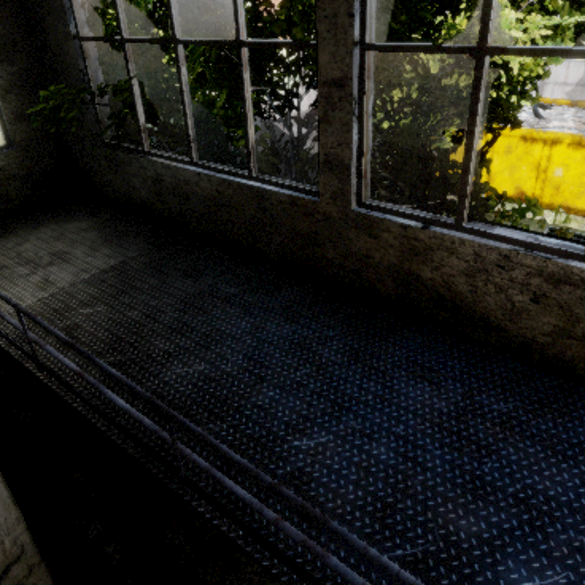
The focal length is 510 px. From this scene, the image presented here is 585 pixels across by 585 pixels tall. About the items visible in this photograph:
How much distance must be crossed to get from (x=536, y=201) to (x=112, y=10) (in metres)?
15.7

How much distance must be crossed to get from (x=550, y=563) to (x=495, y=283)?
76.2 inches

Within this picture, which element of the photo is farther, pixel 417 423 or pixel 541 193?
pixel 541 193

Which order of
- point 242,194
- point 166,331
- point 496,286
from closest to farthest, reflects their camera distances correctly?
point 496,286
point 166,331
point 242,194

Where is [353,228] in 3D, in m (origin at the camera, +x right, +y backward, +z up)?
(0.55, -4.60, 0.59)

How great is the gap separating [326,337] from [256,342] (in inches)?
24.1

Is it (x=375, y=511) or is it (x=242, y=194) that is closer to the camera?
(x=375, y=511)

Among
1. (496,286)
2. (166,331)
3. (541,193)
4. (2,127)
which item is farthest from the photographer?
(541,193)

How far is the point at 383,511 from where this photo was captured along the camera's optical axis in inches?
119

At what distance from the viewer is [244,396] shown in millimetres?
3878

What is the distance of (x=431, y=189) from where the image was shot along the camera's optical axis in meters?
7.48

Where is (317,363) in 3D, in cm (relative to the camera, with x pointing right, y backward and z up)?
(20, -417, -57)

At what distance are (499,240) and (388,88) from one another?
4.57m

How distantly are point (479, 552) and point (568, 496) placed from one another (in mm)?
698

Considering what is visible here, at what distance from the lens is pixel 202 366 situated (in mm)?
4199

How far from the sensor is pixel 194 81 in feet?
24.0

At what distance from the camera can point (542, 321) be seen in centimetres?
385

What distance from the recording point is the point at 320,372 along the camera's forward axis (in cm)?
407

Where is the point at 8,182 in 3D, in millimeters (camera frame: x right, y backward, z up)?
(-3966, -6977, 1547)

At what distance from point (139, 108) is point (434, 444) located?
4.98 metres

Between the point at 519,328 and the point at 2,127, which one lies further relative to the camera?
the point at 2,127

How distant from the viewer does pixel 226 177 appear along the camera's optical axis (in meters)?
5.44

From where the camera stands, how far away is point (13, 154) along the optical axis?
6913 millimetres
